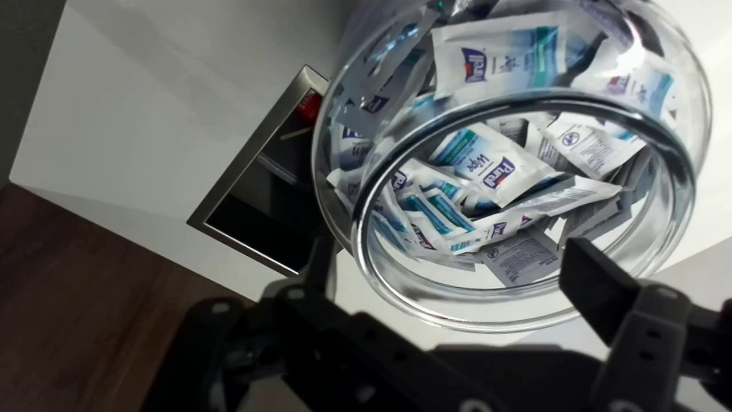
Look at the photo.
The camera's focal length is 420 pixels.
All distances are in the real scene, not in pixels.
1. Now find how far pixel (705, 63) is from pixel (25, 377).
749 millimeters
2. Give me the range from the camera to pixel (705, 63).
400 millimeters
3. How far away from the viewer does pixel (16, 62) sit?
433 millimeters
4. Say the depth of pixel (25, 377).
438 millimeters
